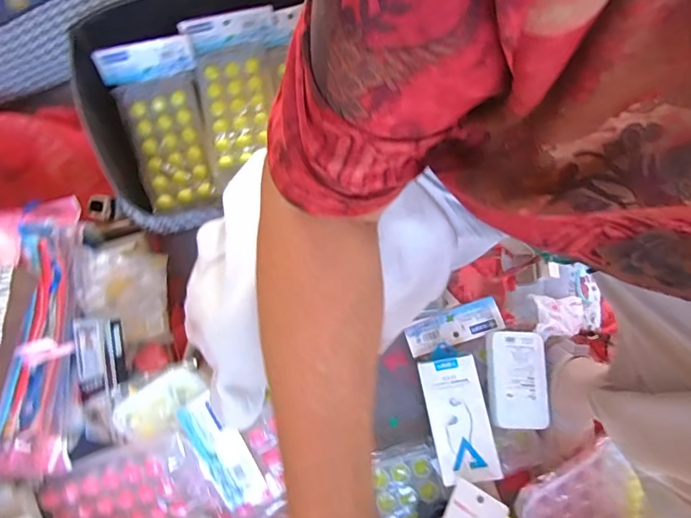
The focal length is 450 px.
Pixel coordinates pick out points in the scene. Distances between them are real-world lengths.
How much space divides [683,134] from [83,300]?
2.099 feet

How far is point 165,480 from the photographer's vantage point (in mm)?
541

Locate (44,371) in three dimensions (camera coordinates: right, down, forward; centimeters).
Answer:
(-38.5, 14.4, 54.6)

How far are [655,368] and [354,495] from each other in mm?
300

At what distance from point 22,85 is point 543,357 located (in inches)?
37.81

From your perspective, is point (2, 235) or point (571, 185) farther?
point (2, 235)

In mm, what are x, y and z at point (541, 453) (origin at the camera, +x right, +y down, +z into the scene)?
(283, 284, 686)

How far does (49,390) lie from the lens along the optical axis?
551 mm

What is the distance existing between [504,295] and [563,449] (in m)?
0.23

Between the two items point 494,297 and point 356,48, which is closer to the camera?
point 356,48

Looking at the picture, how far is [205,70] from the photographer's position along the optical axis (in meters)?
0.72

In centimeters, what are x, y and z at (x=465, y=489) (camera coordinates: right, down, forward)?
(16.3, 31.6, 63.5)

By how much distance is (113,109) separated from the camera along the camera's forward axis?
2.260ft

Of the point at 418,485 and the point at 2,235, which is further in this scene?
the point at 418,485

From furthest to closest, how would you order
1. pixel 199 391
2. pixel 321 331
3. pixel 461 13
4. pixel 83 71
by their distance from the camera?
pixel 83 71
pixel 199 391
pixel 321 331
pixel 461 13

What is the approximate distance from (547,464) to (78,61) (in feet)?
2.98

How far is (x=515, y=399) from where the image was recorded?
26.51 inches

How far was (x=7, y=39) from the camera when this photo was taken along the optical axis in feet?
2.10

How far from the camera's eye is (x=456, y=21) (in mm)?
139

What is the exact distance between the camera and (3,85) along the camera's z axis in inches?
28.19

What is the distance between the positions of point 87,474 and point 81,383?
0.12 m

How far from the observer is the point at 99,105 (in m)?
0.67

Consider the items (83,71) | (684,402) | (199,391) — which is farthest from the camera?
(83,71)
